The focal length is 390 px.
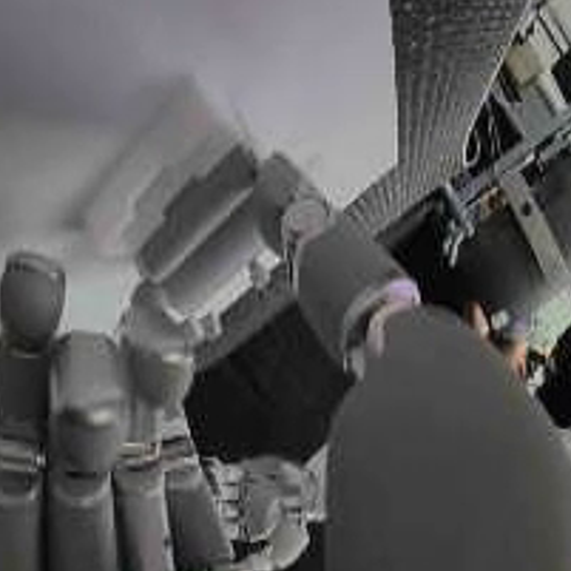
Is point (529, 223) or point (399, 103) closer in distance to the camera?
point (399, 103)

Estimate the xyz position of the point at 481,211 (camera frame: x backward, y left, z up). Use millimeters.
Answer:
(-1343, -737, 236)

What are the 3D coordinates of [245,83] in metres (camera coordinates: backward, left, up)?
(-0.123, 0.012, 0.055)

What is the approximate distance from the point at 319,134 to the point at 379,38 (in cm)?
5.3

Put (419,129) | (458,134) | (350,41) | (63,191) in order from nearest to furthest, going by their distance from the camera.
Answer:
(63,191) → (350,41) → (419,129) → (458,134)

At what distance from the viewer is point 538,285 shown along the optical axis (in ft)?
3.910

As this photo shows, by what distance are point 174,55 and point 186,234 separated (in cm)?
5.3

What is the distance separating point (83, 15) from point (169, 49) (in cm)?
2.7

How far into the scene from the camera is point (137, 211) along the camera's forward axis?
11.8 centimetres

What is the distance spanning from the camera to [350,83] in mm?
167

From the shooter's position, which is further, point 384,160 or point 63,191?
point 384,160

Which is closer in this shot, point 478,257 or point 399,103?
point 399,103

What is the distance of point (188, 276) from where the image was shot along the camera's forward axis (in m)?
0.149

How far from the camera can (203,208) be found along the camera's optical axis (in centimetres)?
12.9

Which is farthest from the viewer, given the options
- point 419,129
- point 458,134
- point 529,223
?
point 529,223

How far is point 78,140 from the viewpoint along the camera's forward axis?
9.2 centimetres

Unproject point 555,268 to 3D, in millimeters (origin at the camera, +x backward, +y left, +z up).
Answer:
(-1127, -913, 73)

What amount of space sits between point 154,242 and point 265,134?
0.195 ft

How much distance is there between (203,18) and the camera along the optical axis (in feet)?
0.292

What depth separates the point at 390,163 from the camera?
33.8cm

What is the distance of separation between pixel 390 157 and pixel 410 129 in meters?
0.030

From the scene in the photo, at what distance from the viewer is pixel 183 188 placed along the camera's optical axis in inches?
5.03

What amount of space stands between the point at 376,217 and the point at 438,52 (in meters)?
0.367
